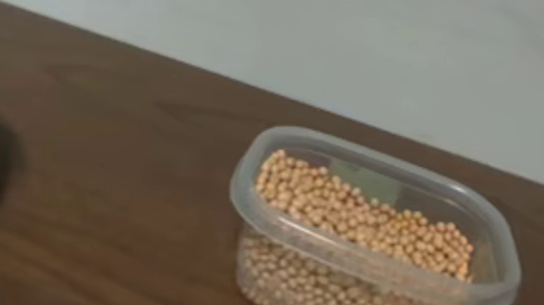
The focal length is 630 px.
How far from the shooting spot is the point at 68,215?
37.0 cm

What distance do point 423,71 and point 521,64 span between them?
86 mm

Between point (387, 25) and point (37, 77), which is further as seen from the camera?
point (387, 25)

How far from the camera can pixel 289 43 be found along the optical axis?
1.968 ft

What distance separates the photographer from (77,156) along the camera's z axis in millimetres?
426

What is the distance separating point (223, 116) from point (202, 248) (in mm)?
185

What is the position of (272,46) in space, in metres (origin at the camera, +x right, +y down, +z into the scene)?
(-0.001, -0.101, 0.604)

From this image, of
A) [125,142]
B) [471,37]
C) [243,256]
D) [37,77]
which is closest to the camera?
[243,256]

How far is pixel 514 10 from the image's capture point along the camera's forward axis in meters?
0.560

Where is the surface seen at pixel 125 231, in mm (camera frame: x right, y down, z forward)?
(-89, 48, 374)

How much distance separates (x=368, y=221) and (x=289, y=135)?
7.1cm

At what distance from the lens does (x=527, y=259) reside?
491mm

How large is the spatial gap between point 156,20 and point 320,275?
370 millimetres

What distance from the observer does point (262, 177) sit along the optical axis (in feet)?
1.157

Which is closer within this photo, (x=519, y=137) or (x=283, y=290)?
(x=283, y=290)

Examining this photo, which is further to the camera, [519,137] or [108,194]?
[519,137]

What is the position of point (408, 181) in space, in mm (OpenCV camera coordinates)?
(85, 18, 397)

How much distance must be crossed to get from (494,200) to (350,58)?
0.184 meters

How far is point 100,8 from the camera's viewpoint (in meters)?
0.607

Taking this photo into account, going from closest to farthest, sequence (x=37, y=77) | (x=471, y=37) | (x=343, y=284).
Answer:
(x=343, y=284)
(x=37, y=77)
(x=471, y=37)

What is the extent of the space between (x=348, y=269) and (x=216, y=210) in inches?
5.52

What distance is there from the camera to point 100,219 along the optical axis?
0.376 meters

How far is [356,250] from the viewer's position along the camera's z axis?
0.990 feet
